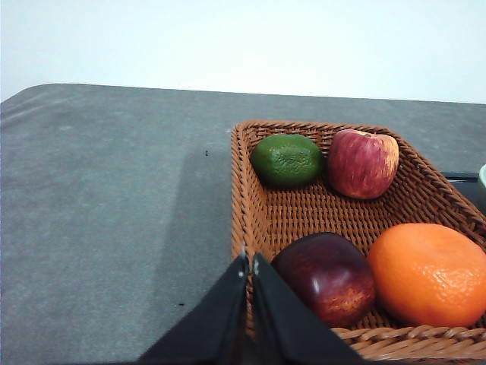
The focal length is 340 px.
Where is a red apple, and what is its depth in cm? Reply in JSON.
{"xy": [361, 157], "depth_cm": 33.9}
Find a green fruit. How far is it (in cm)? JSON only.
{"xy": [285, 160], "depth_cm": 35.6}
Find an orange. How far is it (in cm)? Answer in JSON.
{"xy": [429, 269], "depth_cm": 21.3}
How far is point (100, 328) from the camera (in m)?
0.239
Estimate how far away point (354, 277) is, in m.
0.206
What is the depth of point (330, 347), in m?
0.073
